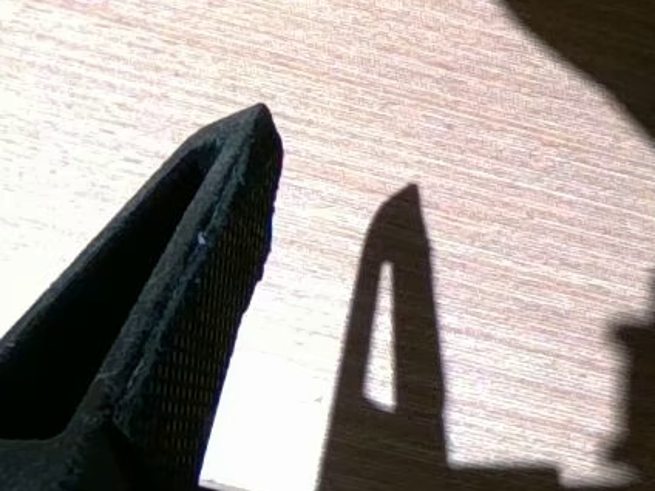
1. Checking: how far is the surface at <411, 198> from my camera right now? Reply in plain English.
Looks like 6.5 inches.
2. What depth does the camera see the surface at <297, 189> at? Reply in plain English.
About 6.6 inches.
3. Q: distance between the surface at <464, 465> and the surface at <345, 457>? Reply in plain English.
About 0.7 inches apart.
